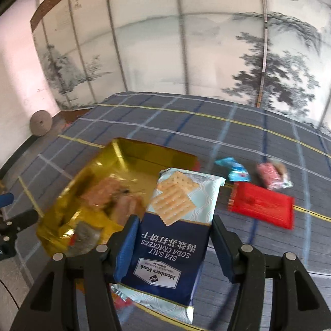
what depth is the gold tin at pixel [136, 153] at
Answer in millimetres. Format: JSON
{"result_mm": 300}
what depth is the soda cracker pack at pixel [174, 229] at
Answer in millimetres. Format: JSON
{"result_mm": 102}
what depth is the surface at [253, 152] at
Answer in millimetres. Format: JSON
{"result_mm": 290}
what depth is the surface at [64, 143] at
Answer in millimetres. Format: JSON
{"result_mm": 431}
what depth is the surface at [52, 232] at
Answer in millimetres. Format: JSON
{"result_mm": 196}
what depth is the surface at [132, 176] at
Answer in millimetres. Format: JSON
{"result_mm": 285}
